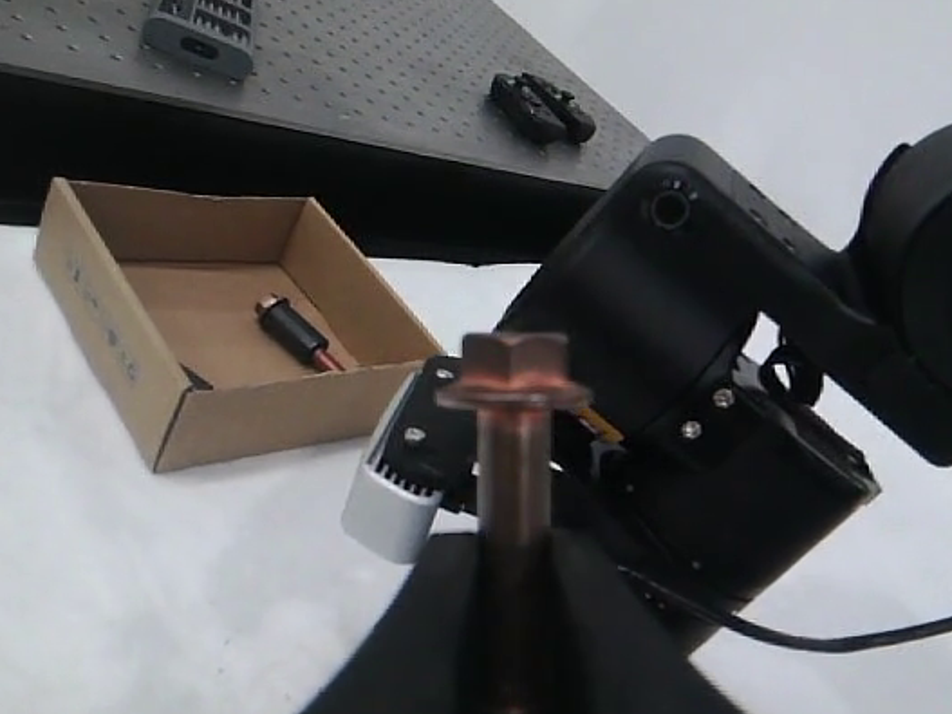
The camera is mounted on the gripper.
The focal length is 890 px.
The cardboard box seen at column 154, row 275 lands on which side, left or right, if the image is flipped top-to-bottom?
left
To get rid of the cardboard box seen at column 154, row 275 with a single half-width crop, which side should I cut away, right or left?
left
